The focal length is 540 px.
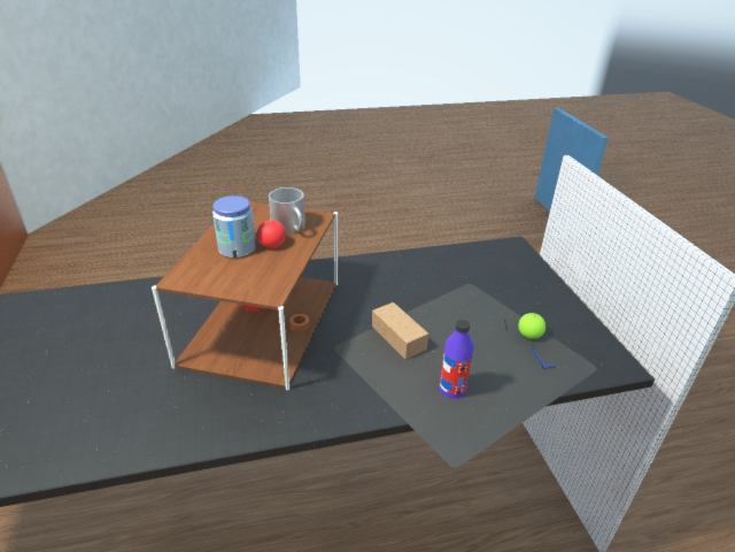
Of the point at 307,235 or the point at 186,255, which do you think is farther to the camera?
the point at 307,235

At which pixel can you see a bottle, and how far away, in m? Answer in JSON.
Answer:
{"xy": [456, 361], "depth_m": 1.181}

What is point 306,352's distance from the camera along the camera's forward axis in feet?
4.469

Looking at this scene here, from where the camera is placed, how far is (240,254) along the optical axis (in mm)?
1264

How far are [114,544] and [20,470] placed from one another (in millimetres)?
883

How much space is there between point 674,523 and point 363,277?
1.405 meters

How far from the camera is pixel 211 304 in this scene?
1515mm

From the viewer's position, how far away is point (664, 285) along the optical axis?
1.373m

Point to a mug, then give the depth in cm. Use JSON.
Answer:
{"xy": [288, 211], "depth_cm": 132.5}

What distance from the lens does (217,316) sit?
4.781 feet

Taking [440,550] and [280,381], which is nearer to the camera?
[280,381]

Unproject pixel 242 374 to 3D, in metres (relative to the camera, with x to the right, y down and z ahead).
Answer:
(-0.297, 0.234, 1.284)

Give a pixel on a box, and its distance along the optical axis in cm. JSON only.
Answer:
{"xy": [400, 330], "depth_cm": 135.4}

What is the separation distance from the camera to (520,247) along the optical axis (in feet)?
5.912

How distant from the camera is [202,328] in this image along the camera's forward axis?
141.7 cm

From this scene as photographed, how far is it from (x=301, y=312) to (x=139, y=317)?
43.6cm

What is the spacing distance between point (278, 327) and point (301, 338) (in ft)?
0.258

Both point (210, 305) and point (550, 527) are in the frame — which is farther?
point (550, 527)

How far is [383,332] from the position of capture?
140.7 cm

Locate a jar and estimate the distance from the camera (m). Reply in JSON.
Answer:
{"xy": [234, 227], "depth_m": 1.220}

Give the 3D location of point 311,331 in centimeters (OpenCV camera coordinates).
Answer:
(-14.6, 14.6, 141.6)
